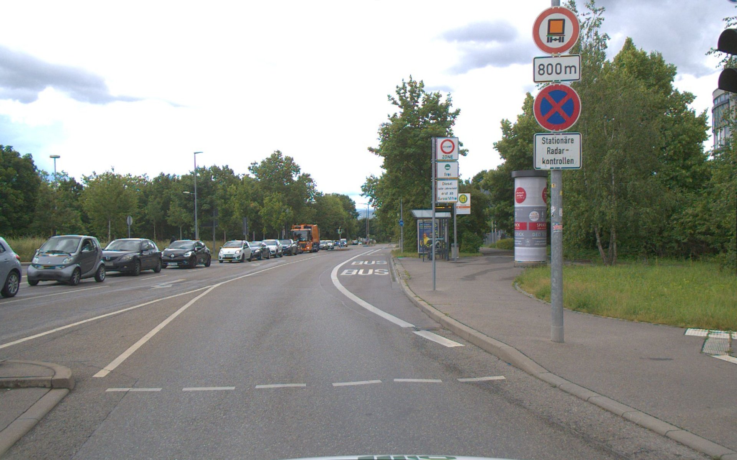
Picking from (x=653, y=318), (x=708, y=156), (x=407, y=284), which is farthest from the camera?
(x=708, y=156)

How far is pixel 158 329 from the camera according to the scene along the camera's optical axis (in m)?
10.3

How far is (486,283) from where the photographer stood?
61.8ft

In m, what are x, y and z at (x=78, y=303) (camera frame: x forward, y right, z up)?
(14.84, -7.08, -1.76)

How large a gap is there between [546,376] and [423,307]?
6555 mm

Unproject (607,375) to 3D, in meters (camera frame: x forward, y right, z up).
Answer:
(6.61, 2.48, -1.52)

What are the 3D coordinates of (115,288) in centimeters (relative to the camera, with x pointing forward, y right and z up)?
(1850, -773, -177)

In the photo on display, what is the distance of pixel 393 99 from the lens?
4213cm

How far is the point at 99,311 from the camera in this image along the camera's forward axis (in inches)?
504

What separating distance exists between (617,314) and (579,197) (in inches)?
494

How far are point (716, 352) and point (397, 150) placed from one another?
33030 millimetres

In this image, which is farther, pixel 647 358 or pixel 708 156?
pixel 708 156

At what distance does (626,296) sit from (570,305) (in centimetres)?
112

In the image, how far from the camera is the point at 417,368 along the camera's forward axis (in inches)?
288

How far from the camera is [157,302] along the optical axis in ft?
47.2

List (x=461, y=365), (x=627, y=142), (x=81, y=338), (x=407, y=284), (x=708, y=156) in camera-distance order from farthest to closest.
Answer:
1. (x=708, y=156)
2. (x=627, y=142)
3. (x=407, y=284)
4. (x=81, y=338)
5. (x=461, y=365)

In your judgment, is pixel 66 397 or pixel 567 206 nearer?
pixel 66 397

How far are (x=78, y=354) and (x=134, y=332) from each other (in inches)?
69.3

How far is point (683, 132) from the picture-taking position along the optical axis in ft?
108

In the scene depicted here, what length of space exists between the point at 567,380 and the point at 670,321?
5.12 m

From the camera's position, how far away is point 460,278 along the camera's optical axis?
68.1ft

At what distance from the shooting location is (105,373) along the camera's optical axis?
705cm

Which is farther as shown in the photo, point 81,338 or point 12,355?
point 81,338
